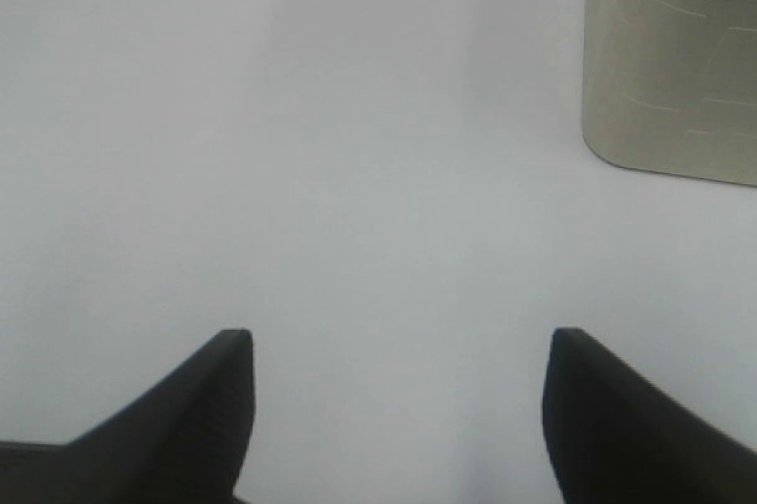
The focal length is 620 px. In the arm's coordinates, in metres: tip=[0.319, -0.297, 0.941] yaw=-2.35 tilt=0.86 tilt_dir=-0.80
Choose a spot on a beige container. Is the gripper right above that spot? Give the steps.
Beige container: at (690, 52)
Spot straight below the gripper: (380, 481)
Error right in the picture: about 0.157 m
Error up in the picture: about 0.195 m
Picture right, in the arm's axes = (cos(yaw), sin(yaw)) = (cos(-2.35), sin(-2.35)) = (-0.703, -0.711)
Picture up, in the arm's axes = (-sin(yaw), cos(yaw)) = (0.711, -0.703)
Move = error right * picture right + error up * picture up = 0.157 * (-0.703, -0.711) + 0.195 * (0.711, -0.703) = (0.028, -0.249) m
New position = tip + move = (0.319, -0.297) + (0.028, -0.249) = (0.347, -0.546) m
Distance to move = sqrt(0.028^2 + (-0.249)^2) = 0.251 m
Lined up (within 0.02 m)? 0.251 >= 0.02, so no
